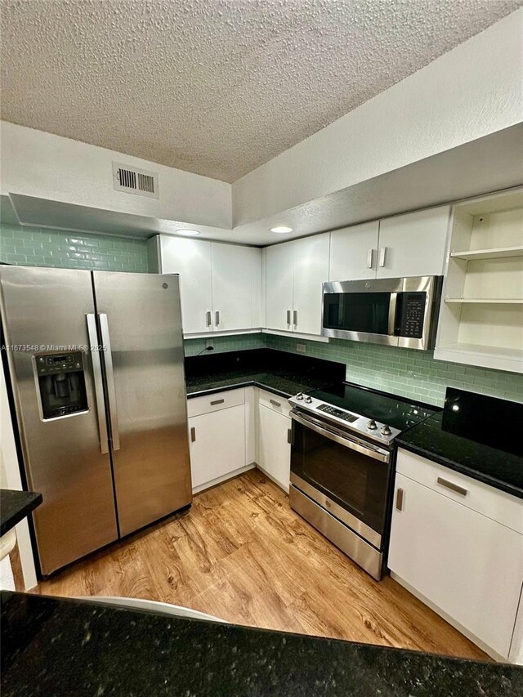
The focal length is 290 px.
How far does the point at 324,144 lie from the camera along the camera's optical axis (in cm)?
144

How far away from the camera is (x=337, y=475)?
6.12ft

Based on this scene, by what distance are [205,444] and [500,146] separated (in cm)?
241

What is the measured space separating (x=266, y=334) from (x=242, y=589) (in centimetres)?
223

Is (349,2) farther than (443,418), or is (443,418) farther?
(443,418)

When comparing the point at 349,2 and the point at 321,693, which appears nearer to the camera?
the point at 321,693

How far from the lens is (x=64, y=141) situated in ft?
4.86

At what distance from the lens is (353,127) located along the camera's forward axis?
4.29 ft

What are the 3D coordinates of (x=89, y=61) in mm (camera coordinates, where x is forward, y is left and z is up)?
(1048, 631, 1053)

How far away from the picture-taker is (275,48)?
100 centimetres

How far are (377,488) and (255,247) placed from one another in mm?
2206

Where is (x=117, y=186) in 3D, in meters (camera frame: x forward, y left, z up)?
(1.65, 0.84, 0.94)

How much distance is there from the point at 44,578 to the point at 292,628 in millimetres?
1489

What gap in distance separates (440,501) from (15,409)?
7.25 ft

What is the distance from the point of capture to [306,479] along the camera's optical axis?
2100 millimetres

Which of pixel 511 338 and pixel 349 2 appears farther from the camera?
pixel 511 338

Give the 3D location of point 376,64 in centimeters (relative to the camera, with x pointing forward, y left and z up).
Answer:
(105, -42, 105)

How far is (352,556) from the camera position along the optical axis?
1.82 m

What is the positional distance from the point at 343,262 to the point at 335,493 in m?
1.59

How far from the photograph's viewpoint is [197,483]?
238 centimetres

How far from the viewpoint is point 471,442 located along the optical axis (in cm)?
147

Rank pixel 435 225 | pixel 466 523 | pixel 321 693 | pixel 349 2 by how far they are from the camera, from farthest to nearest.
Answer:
pixel 435 225 → pixel 466 523 → pixel 349 2 → pixel 321 693

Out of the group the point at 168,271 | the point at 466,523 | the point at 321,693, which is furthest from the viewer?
the point at 168,271
